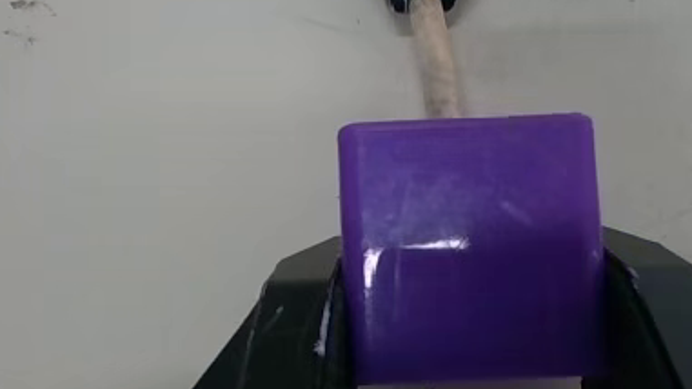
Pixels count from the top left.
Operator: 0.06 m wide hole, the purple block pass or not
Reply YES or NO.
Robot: YES.
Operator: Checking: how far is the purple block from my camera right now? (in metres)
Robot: 0.079 m.
